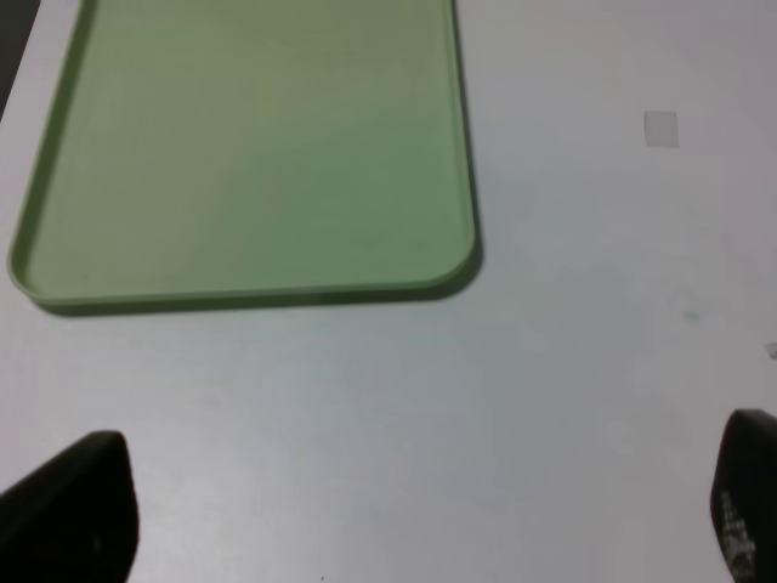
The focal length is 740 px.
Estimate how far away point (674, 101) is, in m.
0.486
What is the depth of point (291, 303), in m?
0.421
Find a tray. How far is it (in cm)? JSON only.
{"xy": [257, 152], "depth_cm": 47.6}
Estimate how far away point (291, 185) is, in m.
0.460
